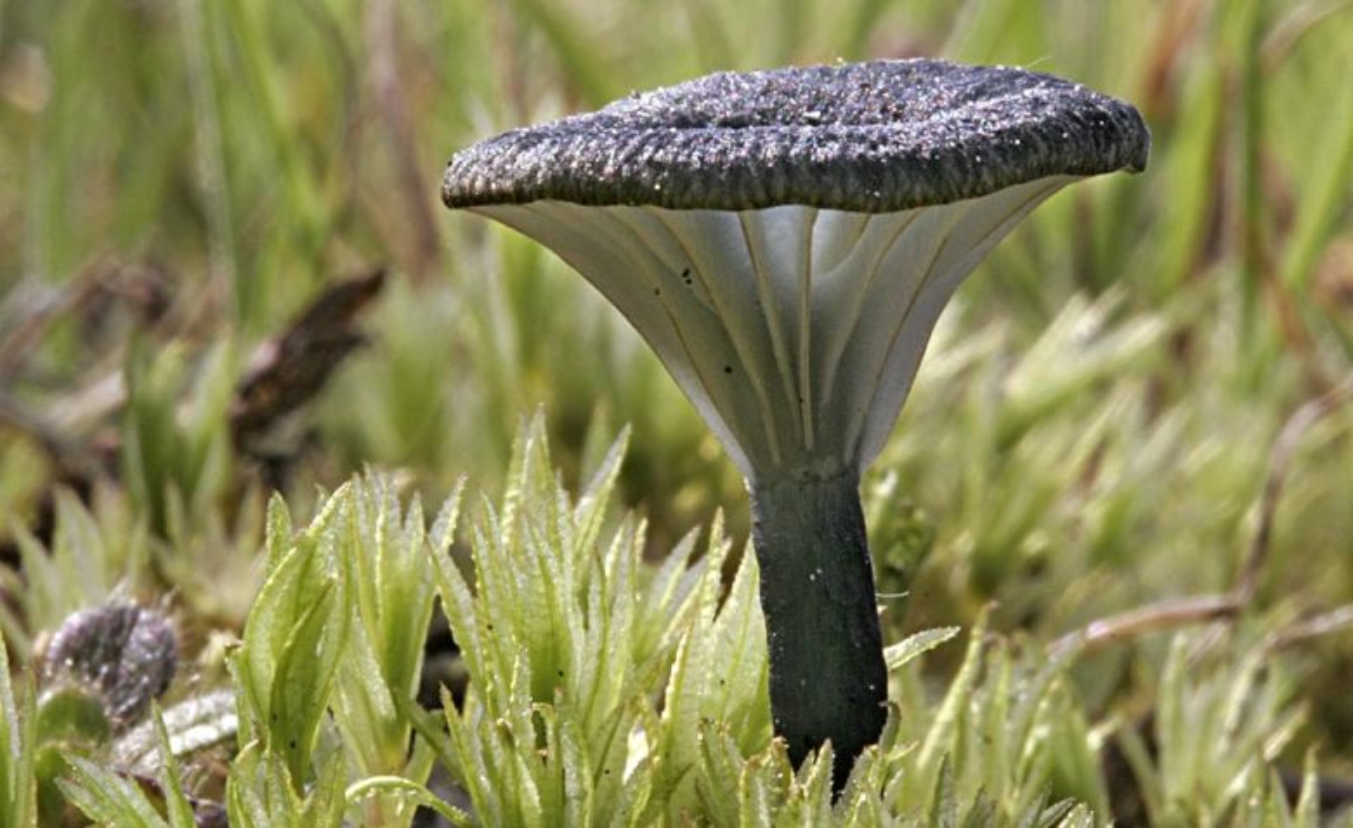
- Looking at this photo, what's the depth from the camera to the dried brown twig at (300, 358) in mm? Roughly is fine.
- The depth is 82 mm.
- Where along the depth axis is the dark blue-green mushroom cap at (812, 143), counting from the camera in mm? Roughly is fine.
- 51 mm.
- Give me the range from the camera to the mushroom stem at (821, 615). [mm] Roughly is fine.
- Estimated at 58 mm.
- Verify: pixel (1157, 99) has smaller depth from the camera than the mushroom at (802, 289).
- Nope
